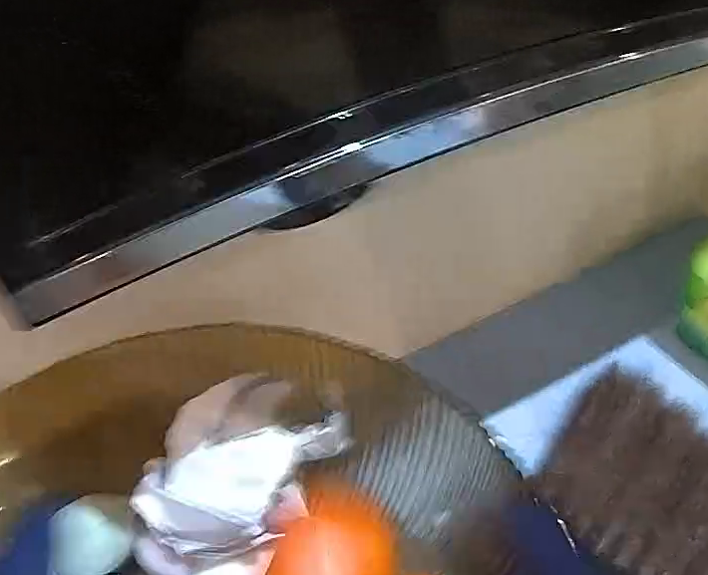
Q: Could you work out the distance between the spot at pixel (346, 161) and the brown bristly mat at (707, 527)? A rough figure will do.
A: Approx. 0.19 m
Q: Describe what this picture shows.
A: A blurry, tilted view shows a dark panel with a shiny metallic edge above a ribbed, brownish rounded surface with a crumpled white item and a bright orange object, while a brown bristly item on something white and a partly visible green object sit on a grey surface to the right.
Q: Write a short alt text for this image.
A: Blurry close-up of a crumpled white item and a bright orange object by a ribbed, amber-tinted round surface, beneath a dark panel with a shiny silver edge.
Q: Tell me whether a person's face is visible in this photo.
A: No, there is no face visible in the photo.
